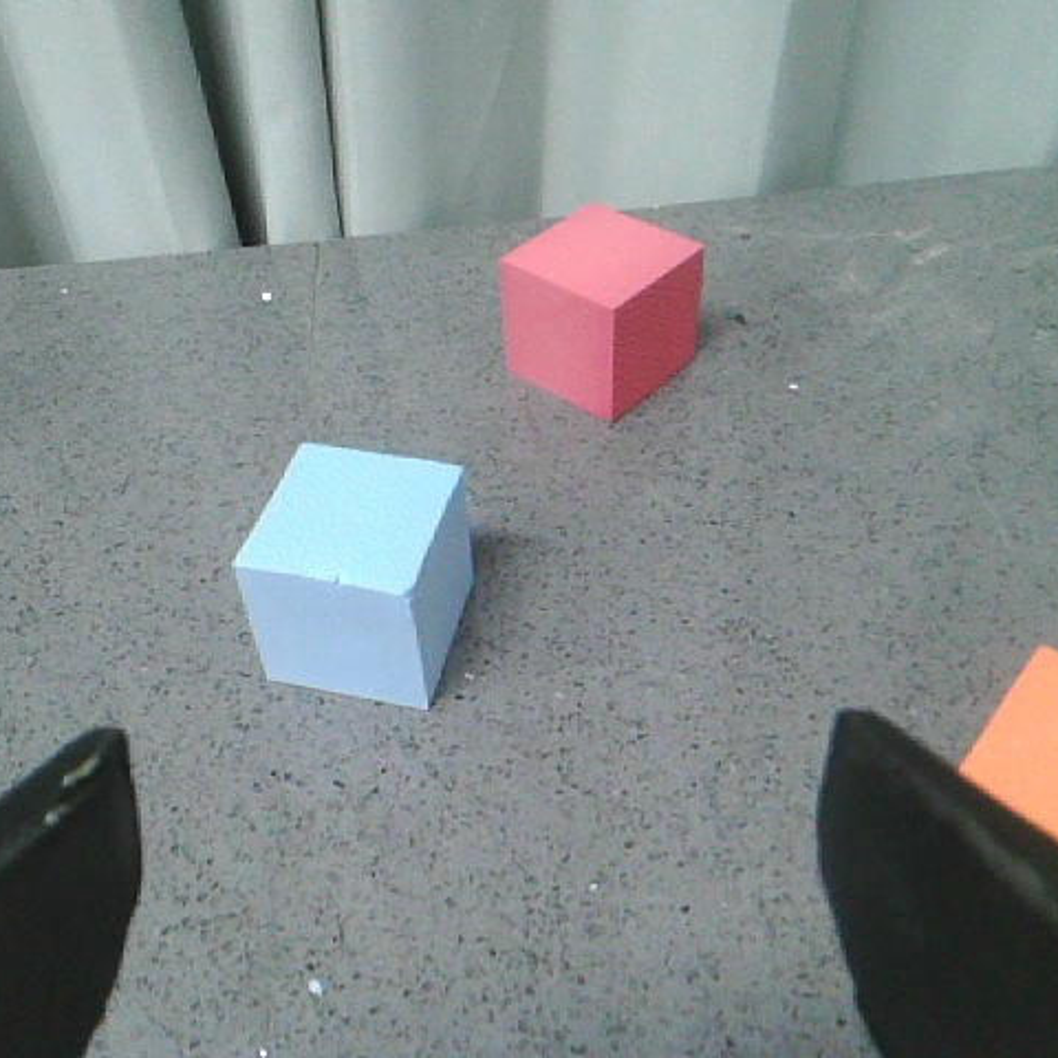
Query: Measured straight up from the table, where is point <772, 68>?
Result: around 0.068m
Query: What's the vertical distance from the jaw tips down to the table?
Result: around 0.202m
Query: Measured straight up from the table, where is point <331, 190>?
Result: around 0.025m
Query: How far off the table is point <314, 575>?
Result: around 0.060m
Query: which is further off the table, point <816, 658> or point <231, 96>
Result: point <231, 96>
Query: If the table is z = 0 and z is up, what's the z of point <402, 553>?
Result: around 0.060m
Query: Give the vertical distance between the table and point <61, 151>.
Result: around 0.054m
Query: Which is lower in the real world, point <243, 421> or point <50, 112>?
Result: point <243, 421>
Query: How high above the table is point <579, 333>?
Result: around 0.040m
